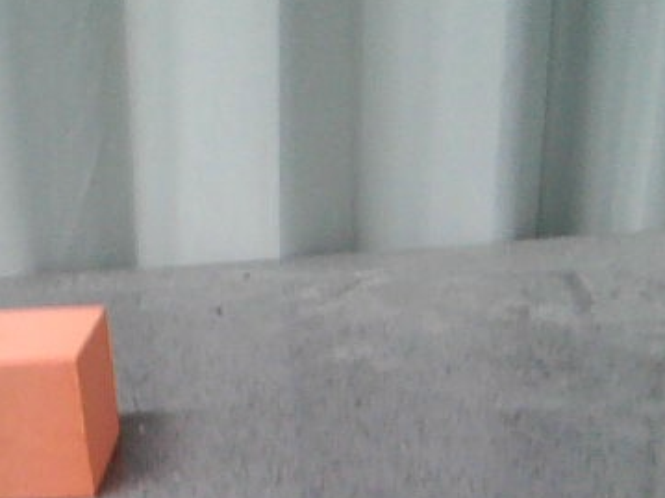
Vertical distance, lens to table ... 18.0 centimeters
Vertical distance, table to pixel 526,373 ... 0.0 centimeters
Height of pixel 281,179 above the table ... 5.7 centimeters
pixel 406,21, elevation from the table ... 15.6 centimeters
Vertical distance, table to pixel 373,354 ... 0.0 centimeters
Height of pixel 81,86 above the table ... 12.7 centimeters
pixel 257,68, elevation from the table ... 13.3 centimeters
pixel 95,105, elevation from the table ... 11.4 centimeters
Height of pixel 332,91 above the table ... 11.3 centimeters
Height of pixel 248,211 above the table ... 3.4 centimeters
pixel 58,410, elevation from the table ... 3.9 centimeters
